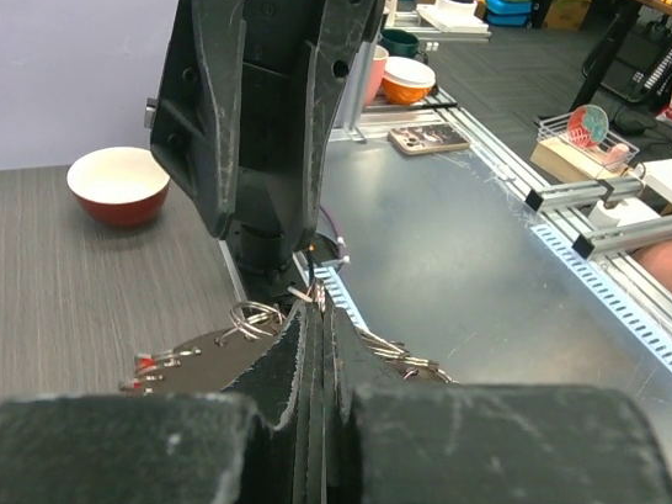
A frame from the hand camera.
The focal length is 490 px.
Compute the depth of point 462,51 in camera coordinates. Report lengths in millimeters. Close to 3808mm.
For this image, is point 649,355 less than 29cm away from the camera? no
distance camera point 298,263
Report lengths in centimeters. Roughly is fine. Its depth is about 61cm.
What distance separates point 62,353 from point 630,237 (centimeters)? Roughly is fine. I'd say 78cm.
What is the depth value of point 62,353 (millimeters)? 464mm, roughly.
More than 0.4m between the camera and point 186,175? no
